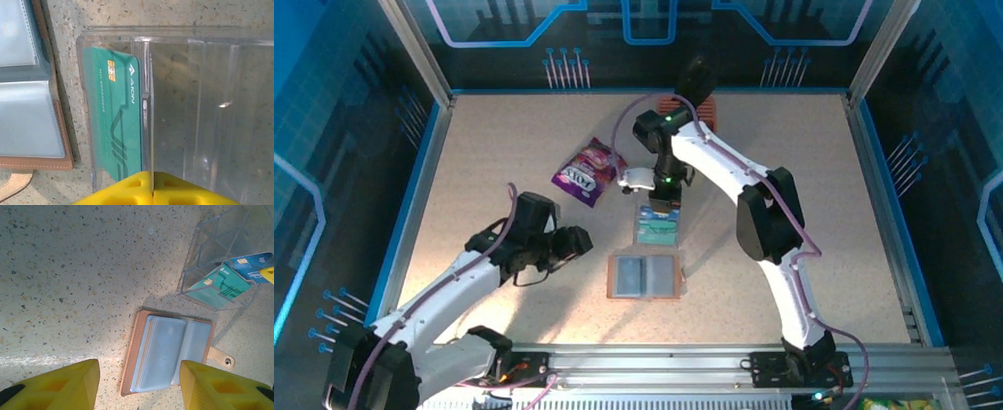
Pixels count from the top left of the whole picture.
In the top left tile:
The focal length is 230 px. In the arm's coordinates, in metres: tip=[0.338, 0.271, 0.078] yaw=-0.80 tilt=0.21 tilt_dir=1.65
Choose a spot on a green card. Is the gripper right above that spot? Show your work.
Green card: at (116, 113)
Going straight down, the gripper lands at: (168, 118)
Offset right in the picture ≈ -0.025 m
Offset up in the picture ≈ 0.014 m
Picture right, in the arm's axes = (cos(yaw), sin(yaw)) = (cos(-0.80), sin(-0.80)) = (0.697, -0.717)
Picture up, in the arm's axes = (-sin(yaw), cos(yaw)) = (0.717, 0.697)
Move = offset right · picture right + offset up · picture up = -0.025 · (0.697, -0.717) + 0.014 · (0.717, 0.697) = (-0.007, 0.028) m
Goal = tip + move = (0.338, 0.271) + (-0.007, 0.028) = (0.331, 0.299) m
Distance to move = √((-0.007)² + 0.028²) = 0.029 m
Lined up (within 0.02 m)? 0.029 ≥ 0.02, so no
